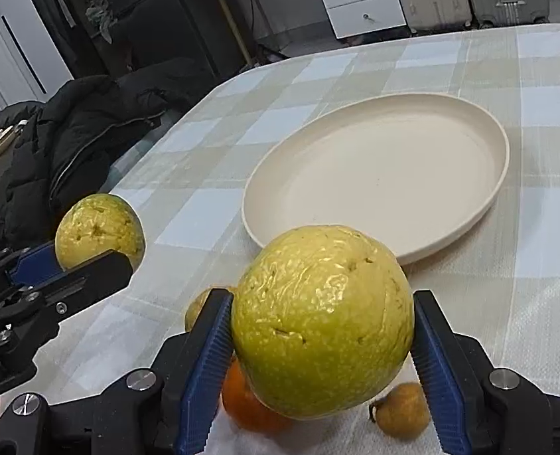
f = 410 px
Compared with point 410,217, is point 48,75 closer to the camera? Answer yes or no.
No

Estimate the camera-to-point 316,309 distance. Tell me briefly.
The depth is 96mm.

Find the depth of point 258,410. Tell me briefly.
Its depth is about 176mm.

